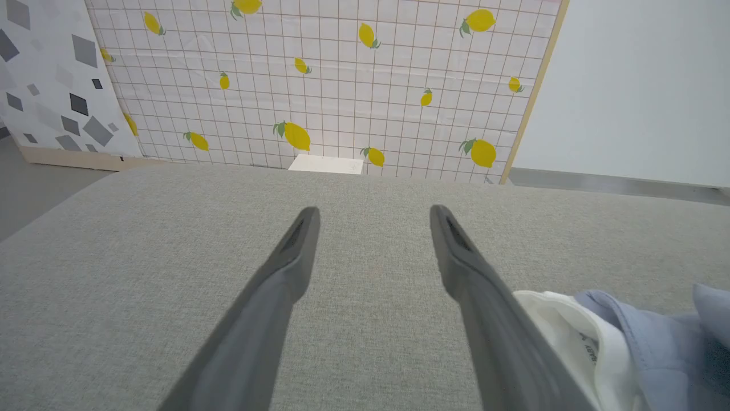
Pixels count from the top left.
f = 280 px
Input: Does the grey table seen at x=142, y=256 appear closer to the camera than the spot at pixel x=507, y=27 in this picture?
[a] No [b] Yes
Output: b
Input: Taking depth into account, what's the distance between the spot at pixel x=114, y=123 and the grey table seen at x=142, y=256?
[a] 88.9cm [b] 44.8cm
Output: a
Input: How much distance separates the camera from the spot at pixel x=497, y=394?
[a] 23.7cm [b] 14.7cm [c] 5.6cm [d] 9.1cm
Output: c
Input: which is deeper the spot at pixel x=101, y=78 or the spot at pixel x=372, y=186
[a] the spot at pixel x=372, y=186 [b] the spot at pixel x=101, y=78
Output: b
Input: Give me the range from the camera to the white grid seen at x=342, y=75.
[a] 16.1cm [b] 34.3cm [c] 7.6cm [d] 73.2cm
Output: d
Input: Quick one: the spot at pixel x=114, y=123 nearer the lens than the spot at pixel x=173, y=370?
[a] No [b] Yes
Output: a
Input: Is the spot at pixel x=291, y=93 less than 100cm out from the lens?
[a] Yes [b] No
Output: a
